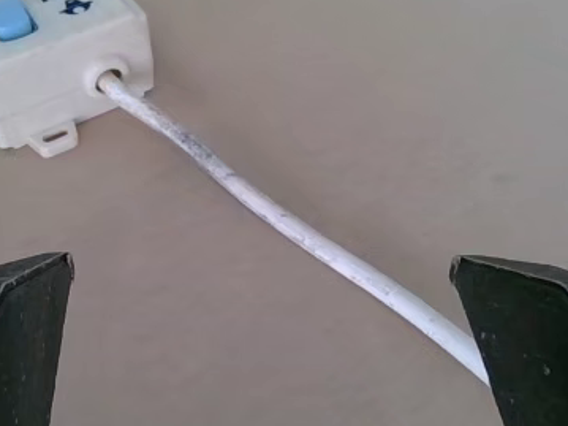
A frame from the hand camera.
Judging by eye, the spot at pixel 532,404 is 9 cm from the camera.
As the crow flies, the spot at pixel 397,86 to the spot at pixel 10,300 is 22 cm.
Given the spot at pixel 314,201 and the spot at pixel 397,86, the farther one from the lens is the spot at pixel 397,86.
